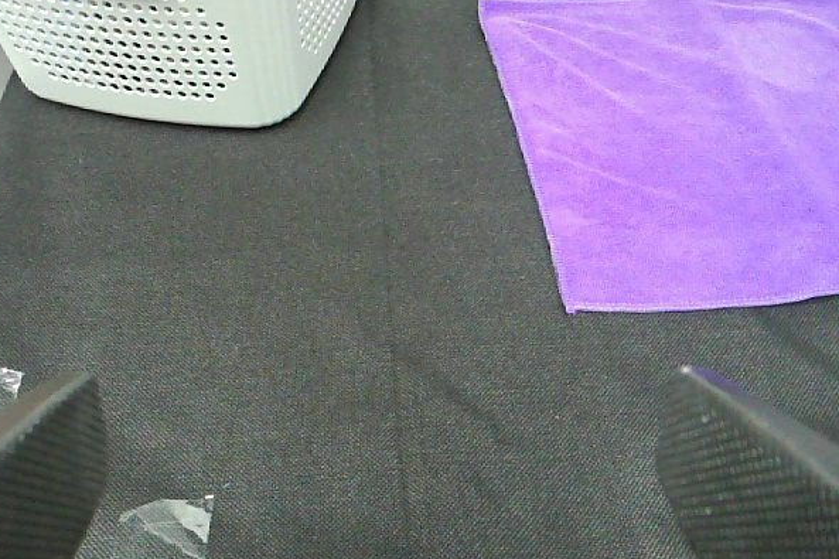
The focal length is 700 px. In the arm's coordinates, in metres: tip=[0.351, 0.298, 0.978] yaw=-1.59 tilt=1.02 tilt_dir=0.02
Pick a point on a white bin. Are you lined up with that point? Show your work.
White bin: pixel (221, 41)
Spot straight below the gripper: below the image
Error right in the image ~ -0.109 m
Error up in the image ~ 0.330 m
Image right, in the arm's axes = (cos(yaw), sin(yaw)) = (cos(-1.59), sin(-1.59)) = (-0.019, -1.000)
Image up, in the arm's axes = (-sin(yaw), cos(yaw)) = (1.000, -0.019)
Move = error right * image right + error up * image up = -0.109 * (-0.019, -1.000) + 0.330 * (1.000, -0.019) = (0.332, 0.103) m
New position = tip + move = (0.351, 0.298) + (0.332, 0.103) = (0.683, 0.401) m
Length of the move = sqrt(0.332**2 + 0.103**2) = 0.348 m
Lined up (within 0.02 m)? 0.348 >= 0.02, so no
